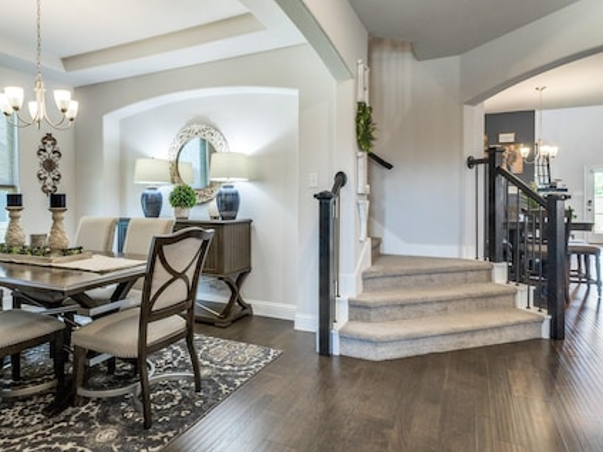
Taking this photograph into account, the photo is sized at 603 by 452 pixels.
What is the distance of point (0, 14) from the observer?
312cm

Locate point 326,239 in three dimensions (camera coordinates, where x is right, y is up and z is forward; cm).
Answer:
(18, -10, 312)

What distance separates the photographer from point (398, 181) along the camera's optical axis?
14.9 feet

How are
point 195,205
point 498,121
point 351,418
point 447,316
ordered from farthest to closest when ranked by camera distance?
point 498,121
point 195,205
point 447,316
point 351,418

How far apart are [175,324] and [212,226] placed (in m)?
1.51

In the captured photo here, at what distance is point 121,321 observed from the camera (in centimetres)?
223

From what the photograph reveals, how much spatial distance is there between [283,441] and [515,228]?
3.17 m

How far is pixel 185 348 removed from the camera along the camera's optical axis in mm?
3138

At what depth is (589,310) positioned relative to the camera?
4.47m

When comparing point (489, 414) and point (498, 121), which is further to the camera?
point (498, 121)

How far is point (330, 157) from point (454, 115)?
5.38 feet

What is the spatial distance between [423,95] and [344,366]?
3010 millimetres

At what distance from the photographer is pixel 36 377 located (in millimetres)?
2596

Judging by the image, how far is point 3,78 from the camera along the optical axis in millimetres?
3947

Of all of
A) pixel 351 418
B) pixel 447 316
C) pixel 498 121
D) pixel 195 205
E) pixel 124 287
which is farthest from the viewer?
pixel 498 121

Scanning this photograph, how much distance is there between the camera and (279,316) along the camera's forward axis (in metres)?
4.07

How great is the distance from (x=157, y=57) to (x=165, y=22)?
20.7 inches

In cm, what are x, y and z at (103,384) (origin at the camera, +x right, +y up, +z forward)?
(-128, -101, 252)

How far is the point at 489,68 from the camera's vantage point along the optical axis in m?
3.90

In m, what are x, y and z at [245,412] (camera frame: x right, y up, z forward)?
(-0.32, -1.03, 2.25)

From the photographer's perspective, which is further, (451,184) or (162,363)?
(451,184)

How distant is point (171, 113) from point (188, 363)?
2957mm

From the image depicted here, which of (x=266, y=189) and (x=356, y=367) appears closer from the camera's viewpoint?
(x=356, y=367)
